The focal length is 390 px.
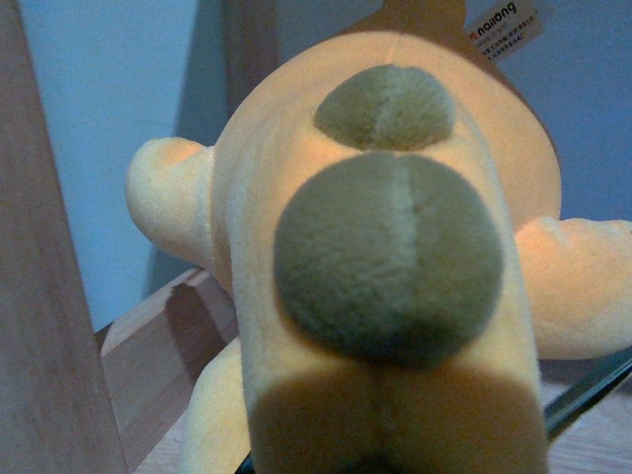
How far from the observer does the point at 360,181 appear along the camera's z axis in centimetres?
5.1

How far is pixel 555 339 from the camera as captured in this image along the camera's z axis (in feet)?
0.319

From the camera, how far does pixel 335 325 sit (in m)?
0.049

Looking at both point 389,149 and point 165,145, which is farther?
point 165,145

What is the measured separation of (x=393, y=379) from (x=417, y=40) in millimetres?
98

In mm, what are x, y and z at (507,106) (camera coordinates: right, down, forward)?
(53, -37, 107)

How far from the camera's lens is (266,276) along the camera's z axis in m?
0.057

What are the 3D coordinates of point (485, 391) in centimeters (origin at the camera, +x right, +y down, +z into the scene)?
(2.1, 1.9, 4.9)

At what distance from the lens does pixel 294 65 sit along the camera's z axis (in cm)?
11.1

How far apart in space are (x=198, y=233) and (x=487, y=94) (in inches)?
3.51

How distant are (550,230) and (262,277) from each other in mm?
80

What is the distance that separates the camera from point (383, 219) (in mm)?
49

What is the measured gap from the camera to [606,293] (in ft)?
0.312

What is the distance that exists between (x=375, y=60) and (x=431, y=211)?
0.229 feet

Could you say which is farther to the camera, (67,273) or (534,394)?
(67,273)

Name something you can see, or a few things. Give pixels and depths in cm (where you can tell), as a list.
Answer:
- plush toy [396, 296]: 4.7 cm
- paper-like tag [507, 25]

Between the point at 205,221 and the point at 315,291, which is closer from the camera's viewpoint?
the point at 315,291

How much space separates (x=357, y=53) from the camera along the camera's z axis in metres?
0.106
